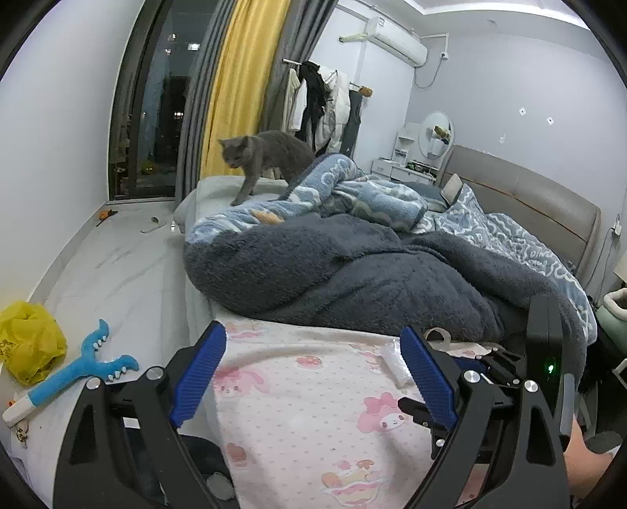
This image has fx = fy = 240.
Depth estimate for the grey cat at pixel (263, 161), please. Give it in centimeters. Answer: roughly 79.2 centimeters
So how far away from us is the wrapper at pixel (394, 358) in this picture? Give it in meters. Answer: roughly 0.269 meters
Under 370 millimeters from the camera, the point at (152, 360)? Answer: no
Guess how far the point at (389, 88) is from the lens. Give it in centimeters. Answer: roughly 206.1 centimeters
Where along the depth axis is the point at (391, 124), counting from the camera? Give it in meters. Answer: roughly 2.293 meters
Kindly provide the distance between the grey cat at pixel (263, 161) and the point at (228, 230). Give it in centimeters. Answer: roughly 58.6 centimeters
